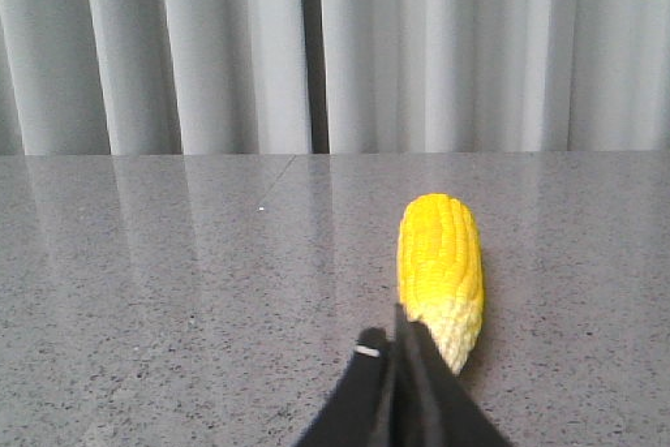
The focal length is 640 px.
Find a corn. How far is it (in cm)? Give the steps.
Pixel: (439, 262)
Opposite edges: (398, 284), (482, 284)
Span in the image = 482 - 398 = 84 px
Actual span ~ 4.4 cm
Depth = focal length * actual span / span in the image = 640 * 4.4 / 84 = 33.5 cm
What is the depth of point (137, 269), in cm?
44.3
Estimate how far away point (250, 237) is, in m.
0.50
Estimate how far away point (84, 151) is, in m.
0.79
